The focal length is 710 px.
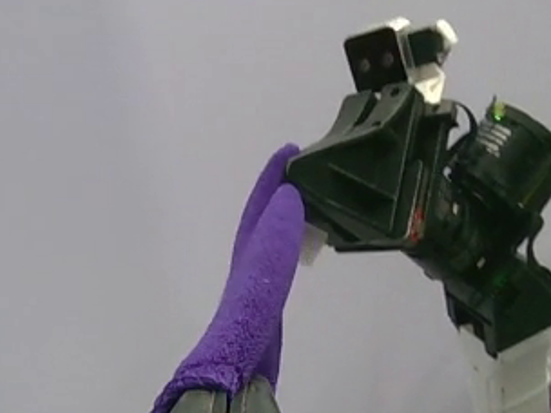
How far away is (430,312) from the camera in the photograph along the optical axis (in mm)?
868

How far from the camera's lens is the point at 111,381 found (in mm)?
920

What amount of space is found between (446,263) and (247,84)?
42.0 centimetres

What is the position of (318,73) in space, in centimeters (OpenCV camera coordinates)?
(4.8, -14.9, 83.9)

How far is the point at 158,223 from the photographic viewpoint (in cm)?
88.6

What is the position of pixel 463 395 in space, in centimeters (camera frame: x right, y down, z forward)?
(23.8, 24.0, 87.9)

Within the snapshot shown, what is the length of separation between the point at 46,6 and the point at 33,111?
0.404ft

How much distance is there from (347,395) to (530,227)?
0.466 metres

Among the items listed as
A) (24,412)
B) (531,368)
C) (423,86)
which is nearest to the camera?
(423,86)

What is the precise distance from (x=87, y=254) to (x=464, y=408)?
51.9 cm

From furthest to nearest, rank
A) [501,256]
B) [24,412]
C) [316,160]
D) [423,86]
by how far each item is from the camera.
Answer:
[24,412], [501,256], [423,86], [316,160]

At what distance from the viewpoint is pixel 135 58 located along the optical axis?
86.2cm

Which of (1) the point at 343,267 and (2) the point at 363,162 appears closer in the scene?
(2) the point at 363,162

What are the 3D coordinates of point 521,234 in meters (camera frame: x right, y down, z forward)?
(0.171, 0.020, 0.498)

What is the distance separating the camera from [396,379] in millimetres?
886

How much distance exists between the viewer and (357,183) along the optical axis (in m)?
0.408

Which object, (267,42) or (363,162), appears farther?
(267,42)

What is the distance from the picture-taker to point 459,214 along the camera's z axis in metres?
0.474

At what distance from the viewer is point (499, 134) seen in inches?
19.11

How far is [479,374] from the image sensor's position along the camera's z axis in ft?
1.893

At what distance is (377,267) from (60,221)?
0.403m

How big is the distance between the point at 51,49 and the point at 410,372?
1.939ft

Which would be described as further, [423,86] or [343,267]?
[343,267]
